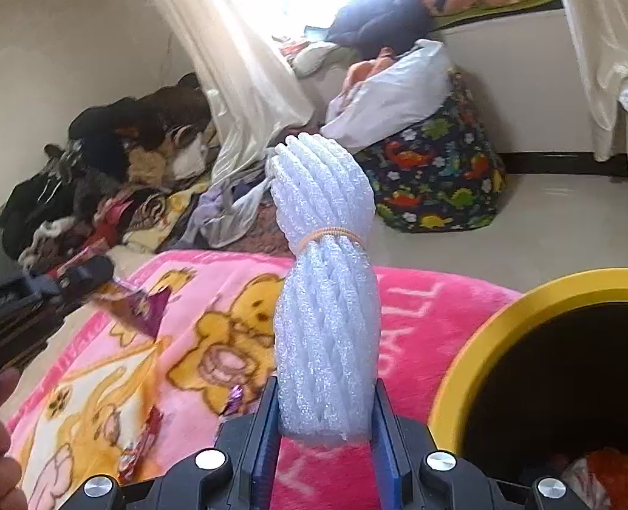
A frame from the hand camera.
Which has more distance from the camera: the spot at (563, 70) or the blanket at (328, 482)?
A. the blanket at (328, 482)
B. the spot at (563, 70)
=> B.
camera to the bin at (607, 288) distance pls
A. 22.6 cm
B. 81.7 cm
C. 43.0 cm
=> A.
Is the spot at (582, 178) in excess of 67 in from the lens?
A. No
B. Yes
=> A.
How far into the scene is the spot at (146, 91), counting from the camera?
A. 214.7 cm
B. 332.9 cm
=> A.
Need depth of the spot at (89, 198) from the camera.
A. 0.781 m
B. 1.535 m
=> B.
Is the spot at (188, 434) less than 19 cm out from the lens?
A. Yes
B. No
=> B.
